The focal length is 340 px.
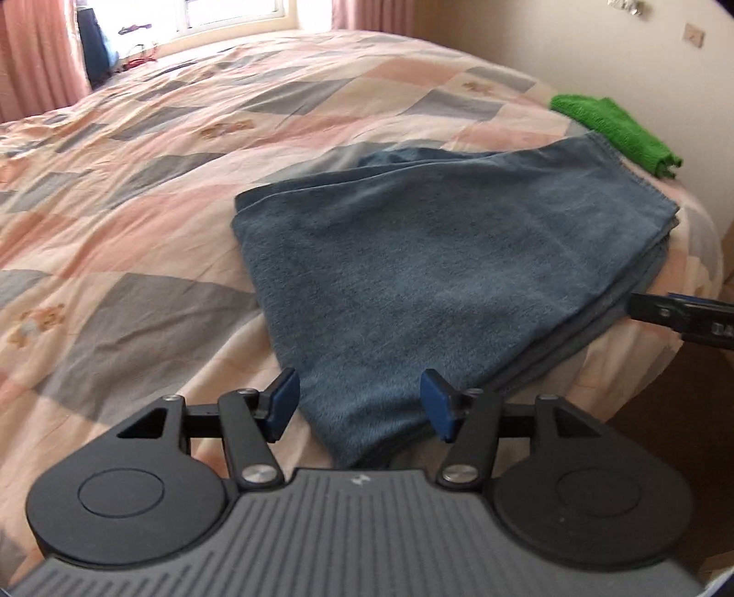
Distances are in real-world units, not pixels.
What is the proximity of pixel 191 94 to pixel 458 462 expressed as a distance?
2.705ft

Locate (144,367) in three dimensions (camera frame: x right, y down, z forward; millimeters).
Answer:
(-143, 45, 193)

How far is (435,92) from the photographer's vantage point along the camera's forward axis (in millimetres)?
539

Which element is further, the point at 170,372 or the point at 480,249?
the point at 480,249

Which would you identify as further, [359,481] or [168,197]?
[168,197]

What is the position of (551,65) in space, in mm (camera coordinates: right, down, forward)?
(978, -1200, 1290)

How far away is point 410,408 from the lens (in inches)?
6.51

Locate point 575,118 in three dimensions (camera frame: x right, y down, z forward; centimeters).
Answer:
(41.2, -34.6, 50.8)

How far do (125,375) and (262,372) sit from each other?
0.099 metres

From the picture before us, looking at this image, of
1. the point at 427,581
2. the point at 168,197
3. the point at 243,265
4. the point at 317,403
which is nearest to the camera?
the point at 427,581

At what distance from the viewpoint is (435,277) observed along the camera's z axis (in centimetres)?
22.1

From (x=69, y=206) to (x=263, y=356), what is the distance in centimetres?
41.2

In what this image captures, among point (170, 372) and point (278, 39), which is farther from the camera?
point (278, 39)

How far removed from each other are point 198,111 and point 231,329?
1.660ft

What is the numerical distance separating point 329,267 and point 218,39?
2.762 m

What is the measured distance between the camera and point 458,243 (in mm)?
249

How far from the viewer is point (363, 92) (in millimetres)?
516

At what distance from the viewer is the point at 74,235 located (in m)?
0.291

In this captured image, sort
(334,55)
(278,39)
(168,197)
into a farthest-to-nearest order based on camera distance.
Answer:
(278,39), (334,55), (168,197)

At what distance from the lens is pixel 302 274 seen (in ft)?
0.716

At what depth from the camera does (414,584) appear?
0.037 m

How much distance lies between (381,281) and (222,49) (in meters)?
1.371

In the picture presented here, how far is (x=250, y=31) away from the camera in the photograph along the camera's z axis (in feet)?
6.476
